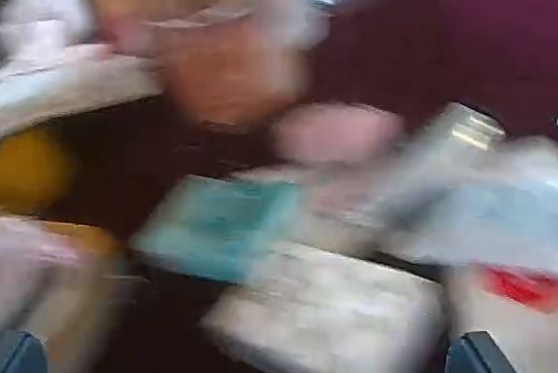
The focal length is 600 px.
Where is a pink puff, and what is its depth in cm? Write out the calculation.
Location: (317, 132)
Edges: (273, 134), (399, 134)
Size in the image = 399 - 273 = 126 px
Actual size ≈ 6.8 cm
Distance = focal length · actual size / size in the image = 600 · 6.8 / 126 = 32.4 cm
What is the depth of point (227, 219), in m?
0.284
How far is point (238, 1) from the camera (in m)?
0.346
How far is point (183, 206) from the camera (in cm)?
31.3
